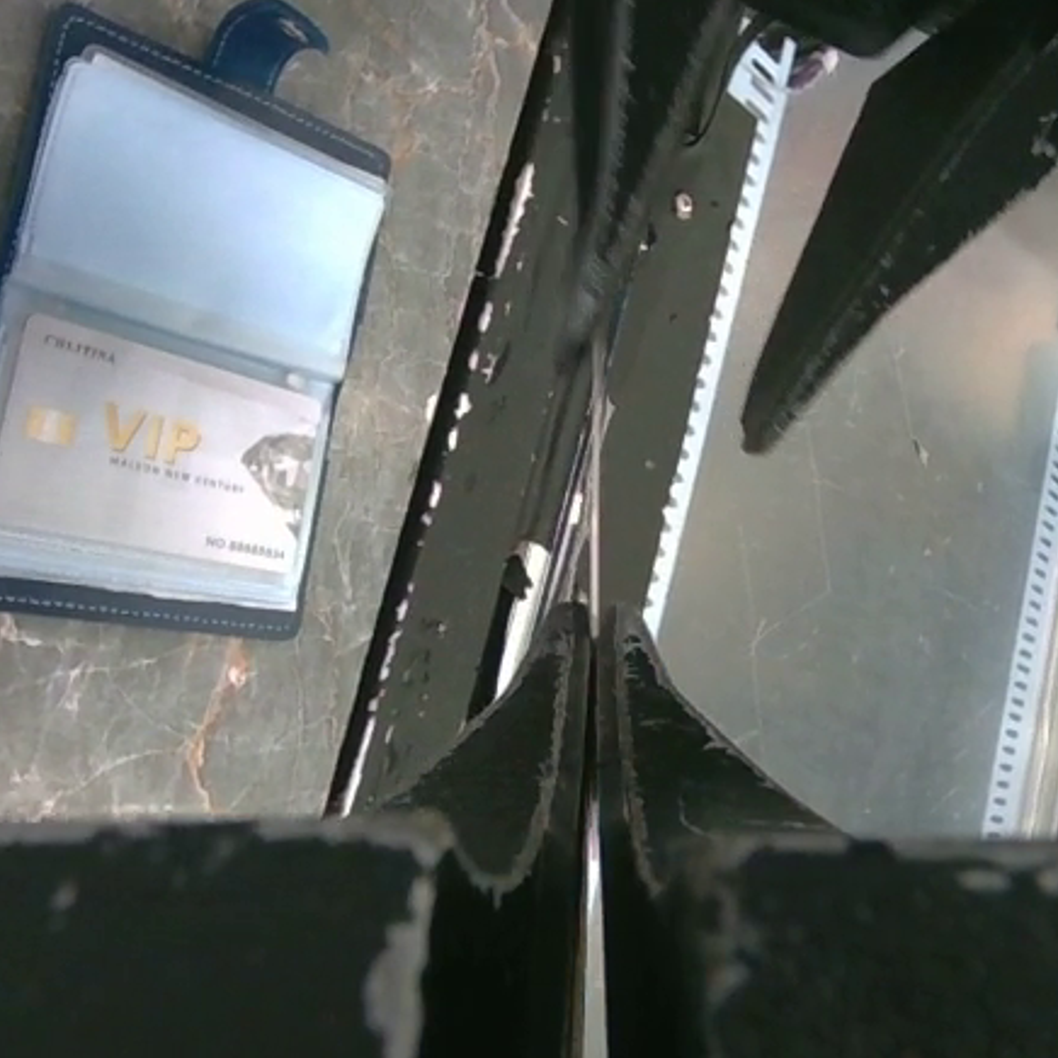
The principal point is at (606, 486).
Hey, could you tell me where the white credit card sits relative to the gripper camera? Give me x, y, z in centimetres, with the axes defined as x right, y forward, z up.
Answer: (-12.3, 28.6, 0.9)
